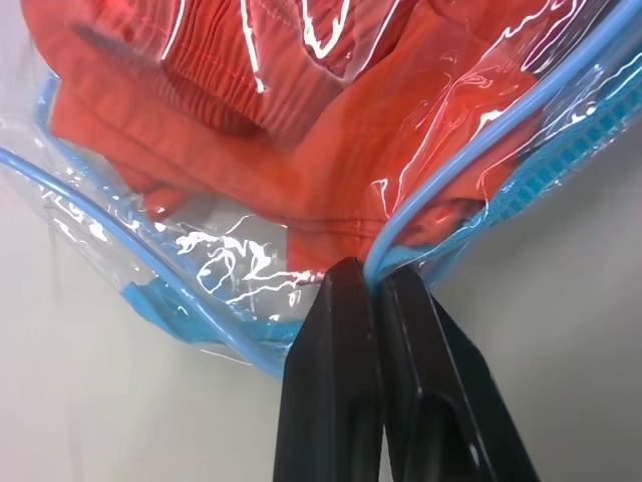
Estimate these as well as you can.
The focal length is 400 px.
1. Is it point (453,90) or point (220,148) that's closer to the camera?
point (453,90)
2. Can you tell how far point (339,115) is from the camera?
about 95 mm
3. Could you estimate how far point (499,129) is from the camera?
about 75 mm
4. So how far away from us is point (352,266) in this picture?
about 87 mm
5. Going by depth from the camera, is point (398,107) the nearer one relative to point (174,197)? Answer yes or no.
yes
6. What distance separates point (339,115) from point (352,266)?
about 37 mm
